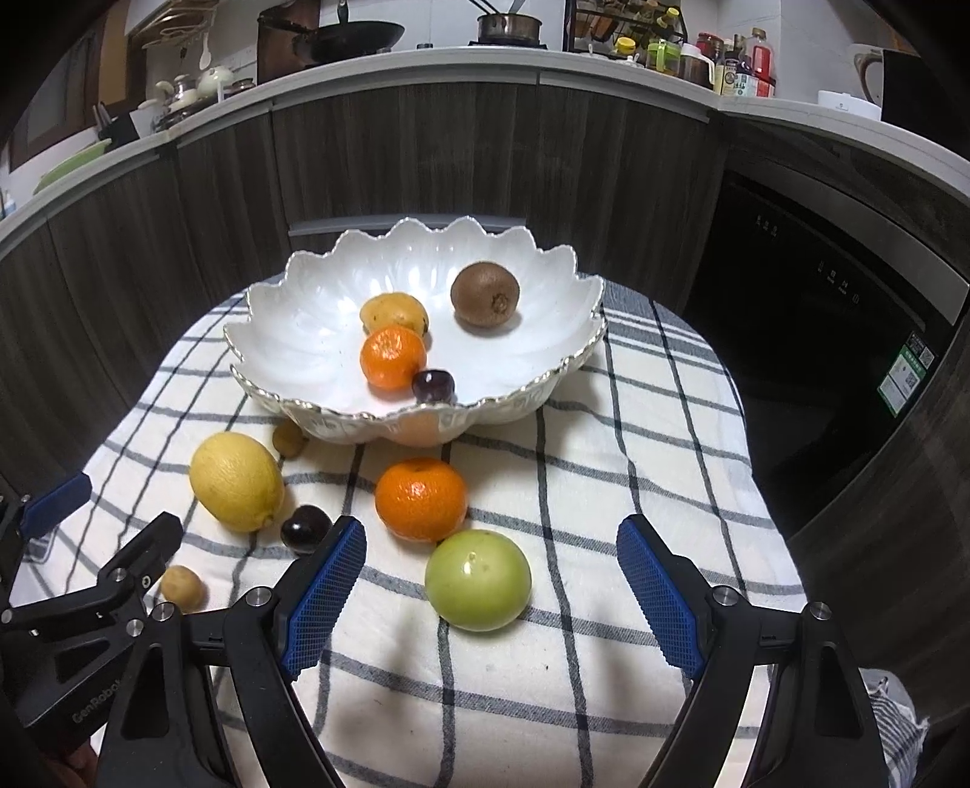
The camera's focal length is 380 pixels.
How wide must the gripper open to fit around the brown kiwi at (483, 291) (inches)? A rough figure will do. 2 inches
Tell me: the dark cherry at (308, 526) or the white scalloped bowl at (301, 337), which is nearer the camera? The dark cherry
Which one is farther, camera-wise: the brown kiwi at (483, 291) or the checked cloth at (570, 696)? The brown kiwi
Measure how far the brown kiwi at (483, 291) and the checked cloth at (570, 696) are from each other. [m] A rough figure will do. 0.28 meters
